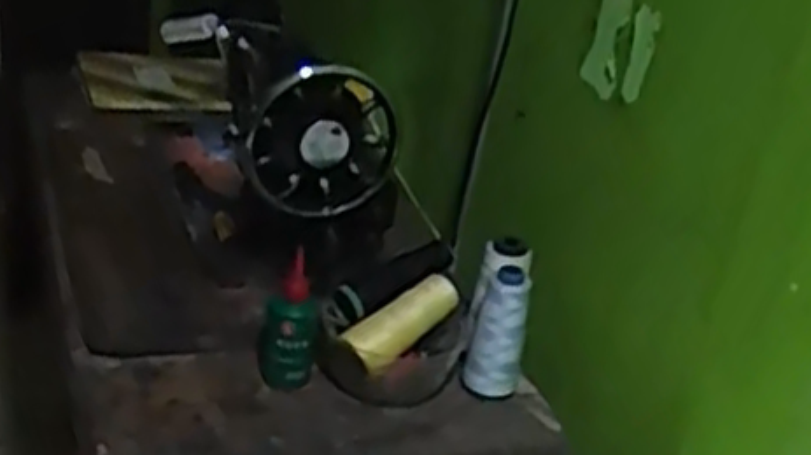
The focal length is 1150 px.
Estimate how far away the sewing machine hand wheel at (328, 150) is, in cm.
97.7
